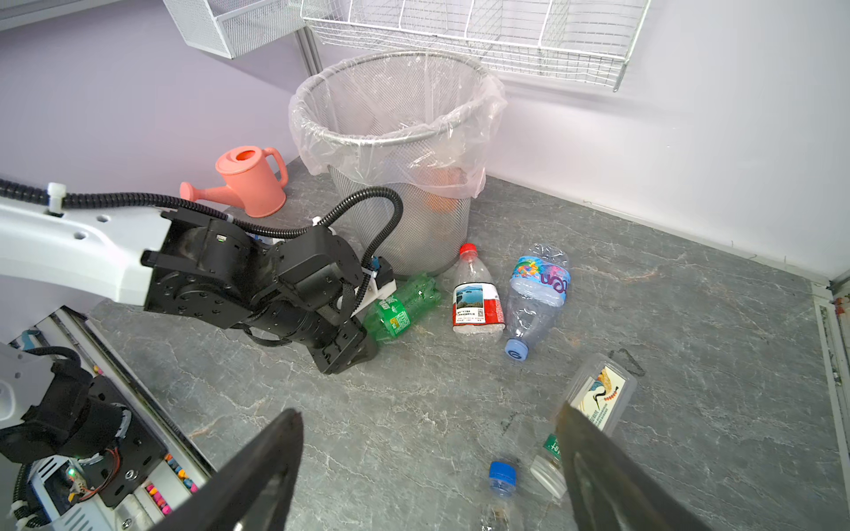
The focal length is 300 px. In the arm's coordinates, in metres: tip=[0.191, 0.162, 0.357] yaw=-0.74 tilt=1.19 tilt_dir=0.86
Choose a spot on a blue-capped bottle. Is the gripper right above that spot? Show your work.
Blue-capped bottle: at (541, 277)
Going straight down, the gripper lands at: (449, 511)
Gap right in the picture ≈ 0.163 m
Gap up in the picture ≈ 0.274 m
Picture right, in the arm's axes = (cos(yaw), sin(yaw)) = (cos(-0.74), sin(-0.74)) = (0.738, -0.674)
Picture up, in the arm's axes = (-sin(yaw), cos(yaw)) = (0.674, 0.738)
Move = gap right × picture right + gap up × picture up = 0.163 × (0.738, -0.674) + 0.274 × (0.674, 0.738) = (0.305, 0.092) m
Target = tip + move = (0.191, 0.162) + (0.305, 0.092) = (0.496, 0.254) m
Distance to move = √(0.305² + 0.092²) = 0.319 m
Lined up (within 0.02 m)? 0.319 ≥ 0.02, so no
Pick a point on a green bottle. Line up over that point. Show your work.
Green bottle: at (391, 316)
Going straight down, the gripper lands at: (449, 511)
Gap right in the picture ≈ -0.075 m
Gap up in the picture ≈ 0.205 m
Picture right, in the arm's axes = (cos(yaw), sin(yaw)) = (cos(-0.74), sin(-0.74)) = (0.738, -0.674)
Picture up, in the arm's axes = (-sin(yaw), cos(yaw)) = (0.674, 0.738)
Move = gap right × picture right + gap up × picture up = -0.075 × (0.738, -0.674) + 0.205 × (0.674, 0.738) = (0.083, 0.202) m
Target = tip + move = (0.191, 0.162) + (0.083, 0.202) = (0.274, 0.364) m
Distance to move = √(0.083² + 0.202²) = 0.218 m
Lined up before the move (within 0.02 m)? 0.218 ≥ 0.02, so no
